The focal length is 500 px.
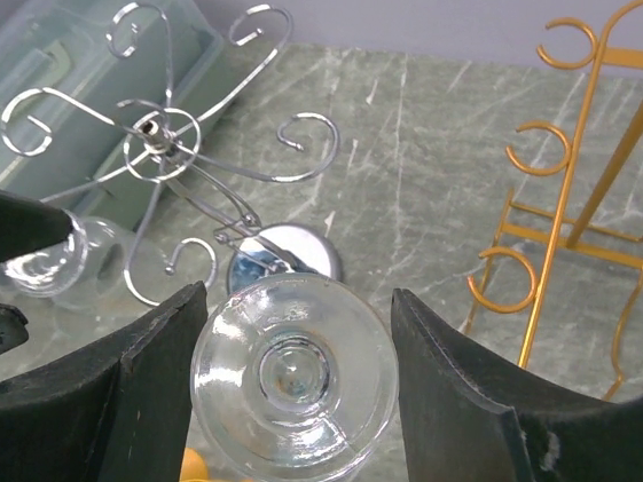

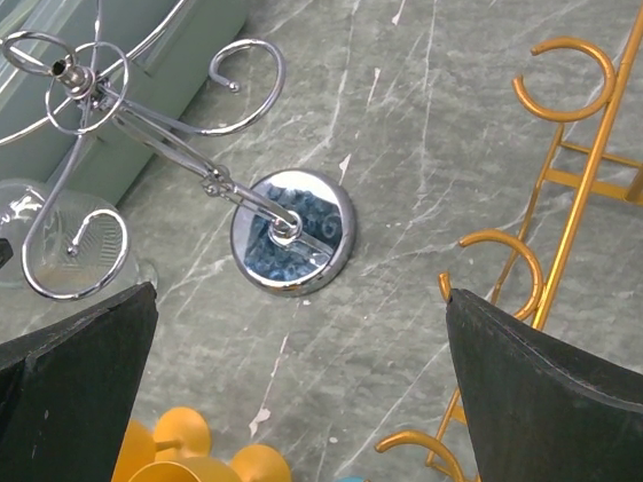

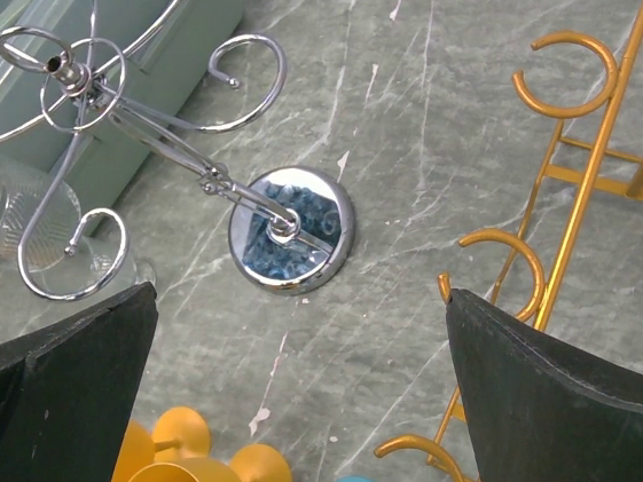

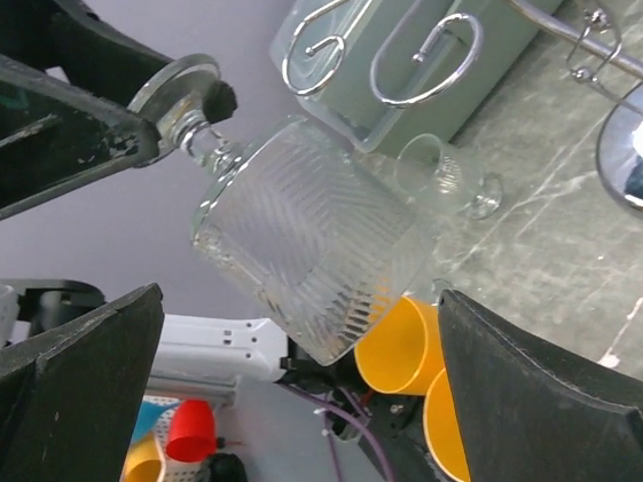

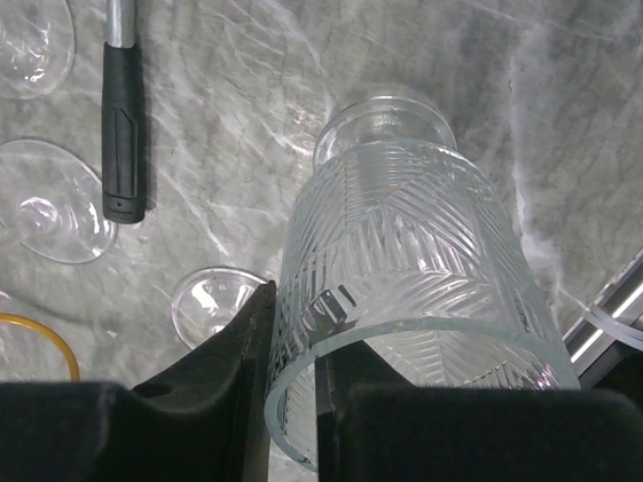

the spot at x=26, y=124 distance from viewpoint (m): 0.22
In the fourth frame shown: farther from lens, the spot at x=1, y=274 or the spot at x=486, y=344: spot at x=1, y=274
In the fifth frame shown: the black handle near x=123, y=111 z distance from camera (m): 0.20
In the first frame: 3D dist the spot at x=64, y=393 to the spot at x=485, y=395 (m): 0.06
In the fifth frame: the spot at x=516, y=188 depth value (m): 0.20
